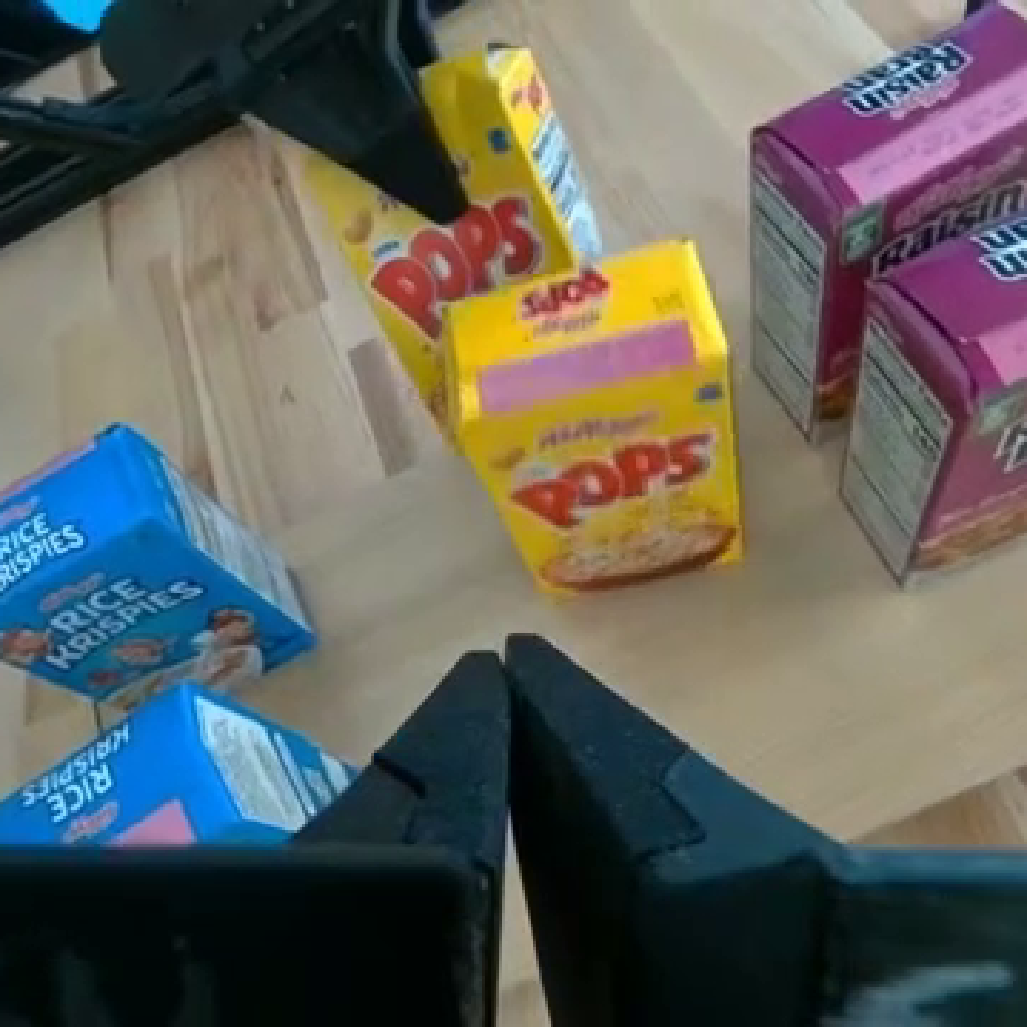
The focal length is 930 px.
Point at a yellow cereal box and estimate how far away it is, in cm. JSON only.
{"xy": [589, 380], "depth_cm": 23.7}
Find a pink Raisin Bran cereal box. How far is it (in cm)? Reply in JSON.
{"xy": [925, 152], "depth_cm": 23.3}
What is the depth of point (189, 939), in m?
0.04
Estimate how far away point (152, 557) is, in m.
0.28
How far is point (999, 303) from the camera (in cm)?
20.7
